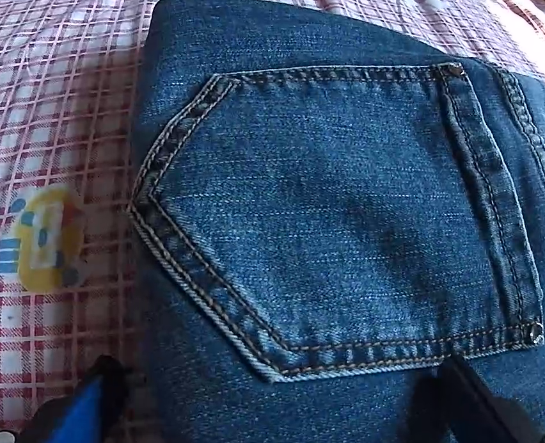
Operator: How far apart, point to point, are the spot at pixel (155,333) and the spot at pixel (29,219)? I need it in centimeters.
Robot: That's roughly 7 centimeters.
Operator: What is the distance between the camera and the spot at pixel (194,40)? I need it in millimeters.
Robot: The depth is 140 millimeters.
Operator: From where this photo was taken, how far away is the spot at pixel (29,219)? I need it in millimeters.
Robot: 122 millimeters or so.
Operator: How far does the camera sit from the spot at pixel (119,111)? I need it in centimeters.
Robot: That's 15 centimeters.
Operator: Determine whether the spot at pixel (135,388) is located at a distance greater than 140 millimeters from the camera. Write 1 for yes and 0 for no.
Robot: 0
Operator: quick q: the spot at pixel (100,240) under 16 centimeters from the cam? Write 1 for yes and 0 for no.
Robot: 1
